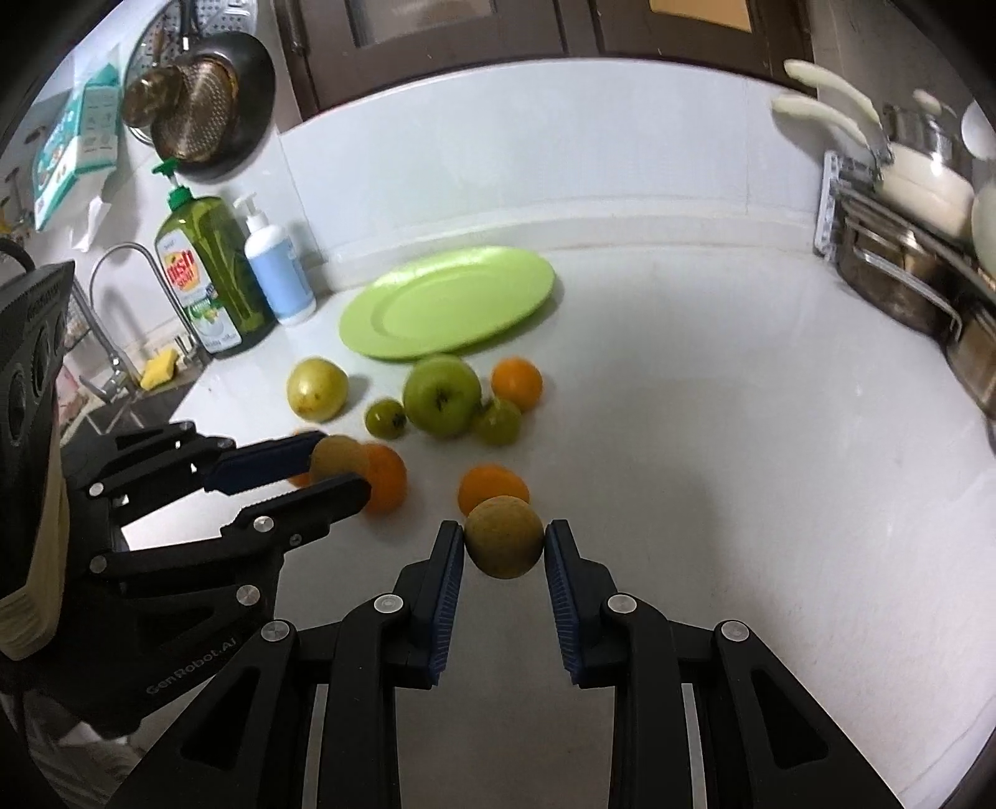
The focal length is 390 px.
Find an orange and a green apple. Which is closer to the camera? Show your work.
Orange: pixel (485, 481), depth ~ 18.4 cm
Green apple: pixel (441, 397), depth ~ 22.0 cm
Comparison: 18.4 < 22.0
Closer: orange
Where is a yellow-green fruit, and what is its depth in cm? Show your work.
Location: (503, 532)
Opposite edges: (477, 505), (530, 568)
Span in the image = sqrt((530 - 477)**2 + (568 - 505)**2) = 82 px
Actual span ~ 2.6 cm
Depth = focal length * actual span / span in the image = 390 * 2.6 / 82 = 12.4 cm
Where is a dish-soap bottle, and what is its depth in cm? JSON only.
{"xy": [198, 245], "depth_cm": 30.5}
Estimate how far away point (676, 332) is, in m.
0.29
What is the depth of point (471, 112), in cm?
32.3
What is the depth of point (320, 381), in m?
0.26
